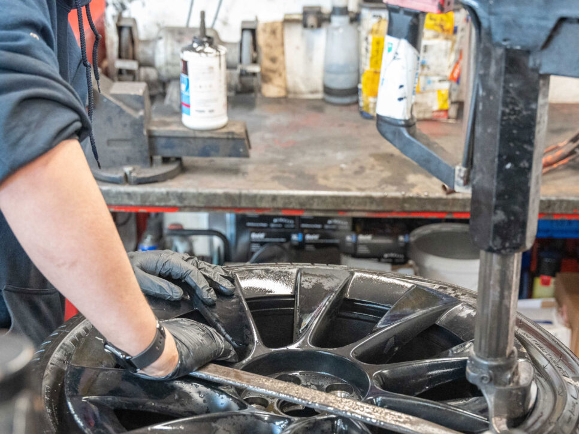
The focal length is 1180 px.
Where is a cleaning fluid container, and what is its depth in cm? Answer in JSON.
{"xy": [203, 83], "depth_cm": 217.6}
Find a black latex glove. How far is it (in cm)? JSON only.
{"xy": [180, 271], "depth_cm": 153.4}
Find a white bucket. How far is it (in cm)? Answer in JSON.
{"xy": [446, 254], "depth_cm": 260.2}
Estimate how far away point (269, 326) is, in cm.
158.1
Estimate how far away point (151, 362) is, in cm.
133.2
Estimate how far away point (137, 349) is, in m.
1.314
